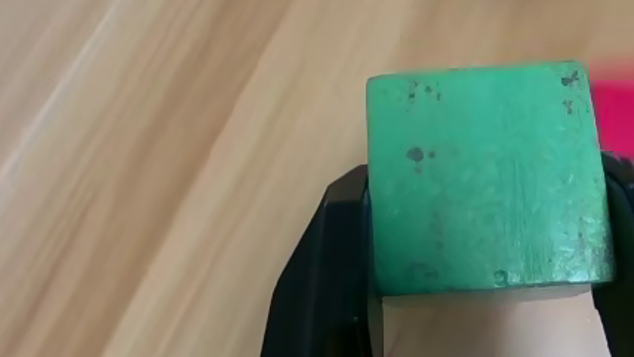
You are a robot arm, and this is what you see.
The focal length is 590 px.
check: width of the green block < 9 cm?
=> yes
